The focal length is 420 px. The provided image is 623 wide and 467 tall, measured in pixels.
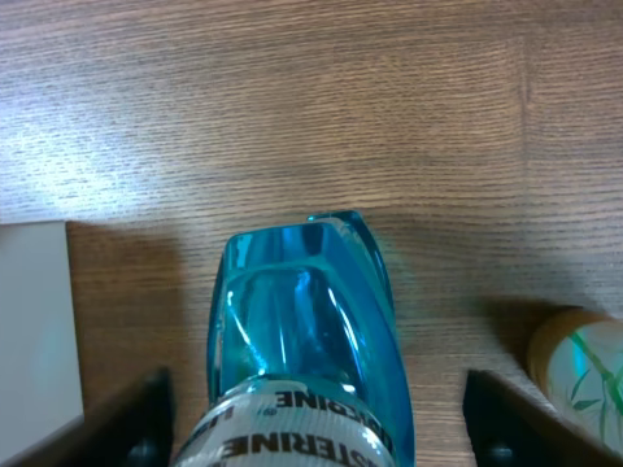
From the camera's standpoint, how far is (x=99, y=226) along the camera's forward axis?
221 millimetres

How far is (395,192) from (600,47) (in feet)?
0.364

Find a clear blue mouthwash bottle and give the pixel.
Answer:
[301,323]

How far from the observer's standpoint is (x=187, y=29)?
207 millimetres

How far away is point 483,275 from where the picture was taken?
195mm

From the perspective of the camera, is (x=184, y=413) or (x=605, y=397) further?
(x=184, y=413)

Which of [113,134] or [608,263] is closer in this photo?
[608,263]

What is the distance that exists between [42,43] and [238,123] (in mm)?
111

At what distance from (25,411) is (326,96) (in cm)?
23.2

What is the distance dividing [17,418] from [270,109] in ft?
0.709

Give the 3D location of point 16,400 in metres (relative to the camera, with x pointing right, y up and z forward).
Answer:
(-0.160, -0.091, 0.234)

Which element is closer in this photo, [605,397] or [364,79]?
[605,397]

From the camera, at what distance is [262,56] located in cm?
20.3

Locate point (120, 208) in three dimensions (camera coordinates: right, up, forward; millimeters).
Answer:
(-98, 13, 219)

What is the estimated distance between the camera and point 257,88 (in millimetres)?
204

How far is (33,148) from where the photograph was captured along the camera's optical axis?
0.734 ft

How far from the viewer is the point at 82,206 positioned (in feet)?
0.728

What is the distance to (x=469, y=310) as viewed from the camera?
19.7 centimetres
